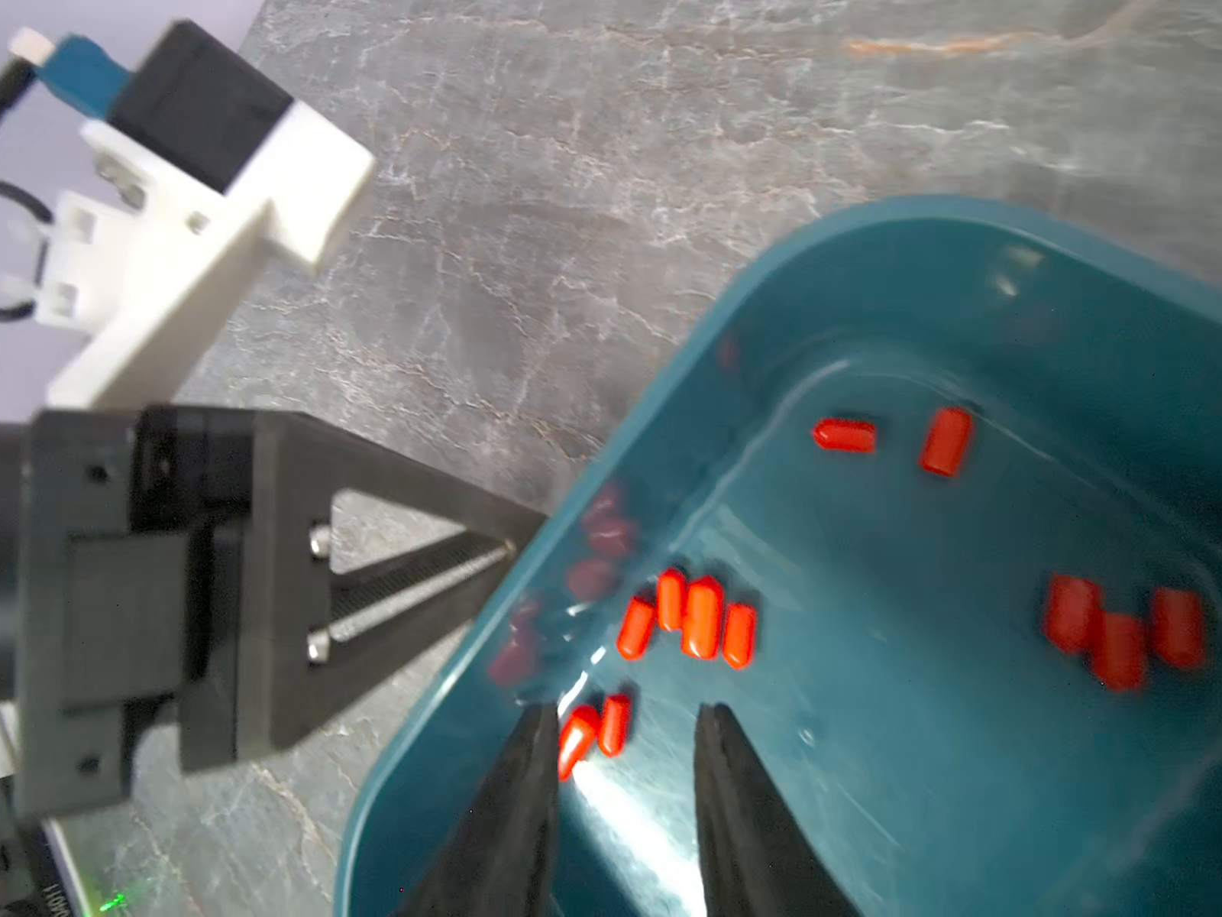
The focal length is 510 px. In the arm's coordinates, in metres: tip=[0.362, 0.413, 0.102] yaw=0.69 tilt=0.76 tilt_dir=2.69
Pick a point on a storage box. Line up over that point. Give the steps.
Storage box: pixel (1123, 269)
Going straight down, the gripper lands at: (714, 664)
Gap right in the picture ≈ 0.091 m
Gap up in the picture ≈ 0.079 m
Picture right, in the arm's axes = (cos(yaw), sin(yaw)) = (cos(0.69), sin(0.69)) = (0.771, 0.637)
Picture up, in the arm's axes = (-sin(yaw), cos(yaw)) = (-0.637, 0.771)
Move = gap right · picture right + gap up · picture up = 0.091 · (0.771, 0.637) + 0.079 · (-0.637, 0.771) = (0.020, 0.119) m
Target = tip + move = (0.362, 0.413) + (0.020, 0.119) = (0.382, 0.532) m
Length of the move = √(0.020² + 0.119²) = 0.121 m
Lined up before the move (within 0.02 m)? 0.121 ≥ 0.02, so no
